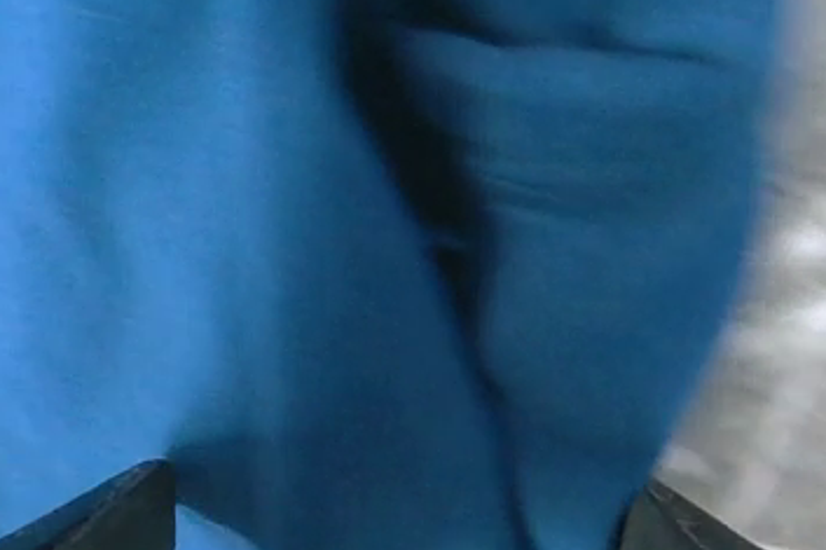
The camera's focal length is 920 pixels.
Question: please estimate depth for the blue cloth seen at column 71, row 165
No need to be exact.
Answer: 11 centimeters

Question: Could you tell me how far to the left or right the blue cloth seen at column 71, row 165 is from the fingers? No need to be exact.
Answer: 4 centimeters to the left

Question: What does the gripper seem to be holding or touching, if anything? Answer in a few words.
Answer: Seems to be touching blue cloth

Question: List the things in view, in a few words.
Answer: Blue cloth, gripper finger tips, blurry grey-white surface

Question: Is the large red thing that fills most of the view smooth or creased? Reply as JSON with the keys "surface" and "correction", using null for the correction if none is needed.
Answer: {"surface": "creased", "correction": "It is blue, not red."}

